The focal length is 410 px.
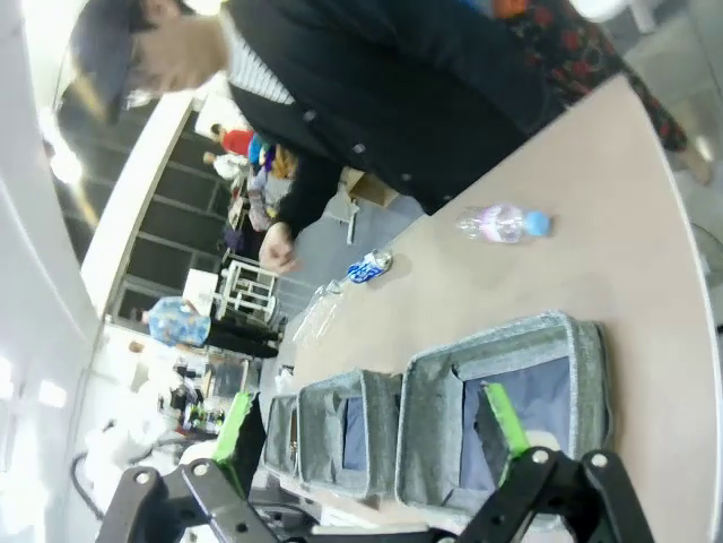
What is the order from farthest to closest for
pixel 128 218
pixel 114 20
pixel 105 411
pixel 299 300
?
1. pixel 128 218
2. pixel 105 411
3. pixel 299 300
4. pixel 114 20

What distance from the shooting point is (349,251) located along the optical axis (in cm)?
330.5

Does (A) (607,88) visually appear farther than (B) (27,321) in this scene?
No

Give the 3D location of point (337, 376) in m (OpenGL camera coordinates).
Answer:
(-0.043, -0.172, -0.716)

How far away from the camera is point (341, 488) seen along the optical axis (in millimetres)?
689

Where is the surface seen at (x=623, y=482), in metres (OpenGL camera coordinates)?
(0.066, -0.051, -0.078)

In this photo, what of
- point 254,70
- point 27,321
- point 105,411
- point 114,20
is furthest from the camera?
point 105,411

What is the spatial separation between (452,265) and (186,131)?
6.578 meters

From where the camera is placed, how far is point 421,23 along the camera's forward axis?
45.6cm

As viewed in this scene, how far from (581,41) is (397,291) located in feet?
2.312

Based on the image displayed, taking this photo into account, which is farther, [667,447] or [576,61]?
[576,61]

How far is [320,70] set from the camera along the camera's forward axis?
0.529 m

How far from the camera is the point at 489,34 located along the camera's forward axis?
482 mm

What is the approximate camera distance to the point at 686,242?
32.0 cm

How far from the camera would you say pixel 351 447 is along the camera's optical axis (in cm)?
80.9

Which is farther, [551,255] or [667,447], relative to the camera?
[551,255]

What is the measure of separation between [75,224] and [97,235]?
403mm

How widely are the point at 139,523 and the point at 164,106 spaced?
7.131 meters

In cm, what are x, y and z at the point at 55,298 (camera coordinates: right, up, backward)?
(-296.2, -16.9, -316.2)

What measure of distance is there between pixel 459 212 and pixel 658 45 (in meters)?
1.423

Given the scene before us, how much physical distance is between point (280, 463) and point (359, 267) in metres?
0.629

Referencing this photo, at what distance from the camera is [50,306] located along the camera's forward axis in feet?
10.050

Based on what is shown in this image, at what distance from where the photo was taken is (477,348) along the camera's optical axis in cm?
51.0
